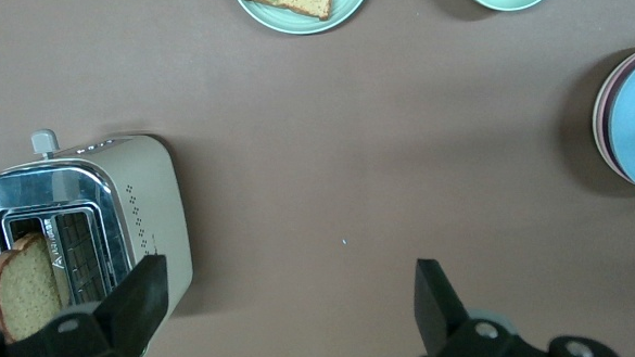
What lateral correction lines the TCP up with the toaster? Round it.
left by 22 centimeters

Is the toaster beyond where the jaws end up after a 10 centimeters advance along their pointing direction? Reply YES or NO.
YES

